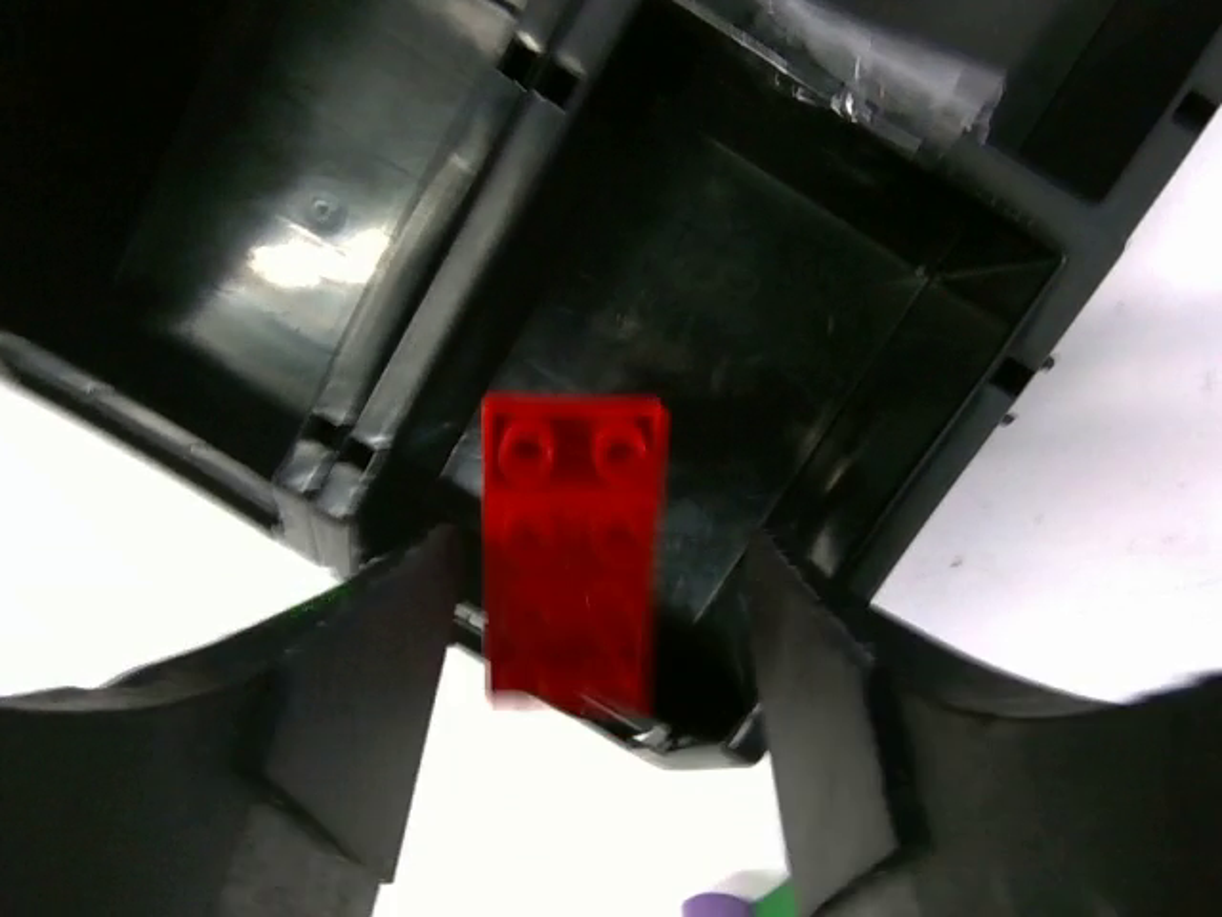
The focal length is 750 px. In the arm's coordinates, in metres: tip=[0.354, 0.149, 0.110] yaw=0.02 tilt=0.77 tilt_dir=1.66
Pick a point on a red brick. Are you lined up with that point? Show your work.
Red brick: at (575, 545)
Spot straight below the gripper: (599, 548)
Gap right in the image: about -0.004 m
Gap up in the image: about 0.003 m
Image right, in the arm's axes = (cos(yaw), sin(yaw)) = (cos(0.02), sin(0.02)) = (1.000, 0.020)
Image up, in the arm's axes = (-sin(yaw), cos(yaw)) = (-0.020, 1.000)
Move = gap right * image right + gap up * image up = -0.004 * (1.000, 0.020) + 0.003 * (-0.020, 1.000) = (-0.004, 0.003) m
Goal = tip + move = (0.354, 0.149) + (-0.004, 0.003) = (0.350, 0.152) m
Distance to move = sqrt((-0.004)^2 + 0.003^2) = 0.005 m
Lined up (within 0.02 m)? 0.005 < 0.02, so yes
